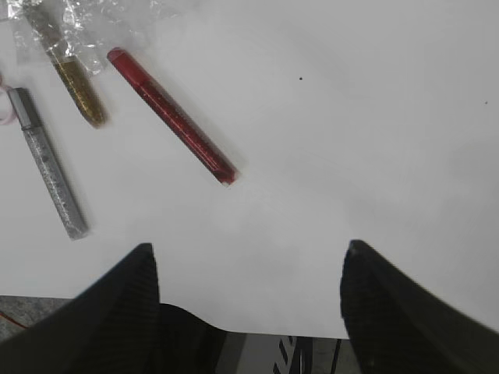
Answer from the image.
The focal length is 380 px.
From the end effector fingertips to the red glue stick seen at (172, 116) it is 18.2 centimetres.
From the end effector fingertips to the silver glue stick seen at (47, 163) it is 25.1 centimetres.
